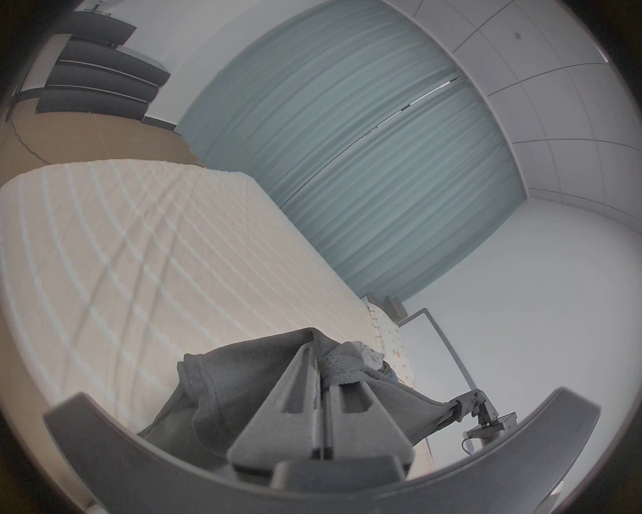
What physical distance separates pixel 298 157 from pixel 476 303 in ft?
6.780

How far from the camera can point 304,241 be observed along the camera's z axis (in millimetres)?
1330

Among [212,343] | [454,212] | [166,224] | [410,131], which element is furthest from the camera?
[454,212]

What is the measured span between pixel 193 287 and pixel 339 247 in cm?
142.3

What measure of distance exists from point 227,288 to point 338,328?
0.595 meters

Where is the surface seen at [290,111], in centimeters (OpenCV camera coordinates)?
(-27.5, -130.4, 126.9)

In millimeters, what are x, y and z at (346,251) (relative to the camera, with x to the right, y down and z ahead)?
(256, -51, 1690)

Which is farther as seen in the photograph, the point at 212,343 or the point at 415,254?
the point at 415,254

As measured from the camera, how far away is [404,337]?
1.474 metres

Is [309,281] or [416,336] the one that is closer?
[309,281]

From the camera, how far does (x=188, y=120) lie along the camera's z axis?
1.303m

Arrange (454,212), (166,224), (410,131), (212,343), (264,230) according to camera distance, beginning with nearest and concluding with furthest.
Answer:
(212,343), (166,224), (264,230), (410,131), (454,212)

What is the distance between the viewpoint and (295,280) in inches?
31.81

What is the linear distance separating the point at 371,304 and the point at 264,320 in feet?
4.316

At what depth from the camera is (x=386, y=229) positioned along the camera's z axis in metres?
1.592

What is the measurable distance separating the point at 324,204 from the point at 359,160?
0.511 metres

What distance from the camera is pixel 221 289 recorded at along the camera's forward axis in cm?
43.0

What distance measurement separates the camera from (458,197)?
1.430m

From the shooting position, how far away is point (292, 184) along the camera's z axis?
1497mm

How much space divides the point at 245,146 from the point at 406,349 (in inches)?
93.75

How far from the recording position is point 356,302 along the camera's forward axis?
1.388 meters

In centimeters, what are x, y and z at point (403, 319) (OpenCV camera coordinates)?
(87.7, 65.7, 165.7)

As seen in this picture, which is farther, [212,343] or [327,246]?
[327,246]
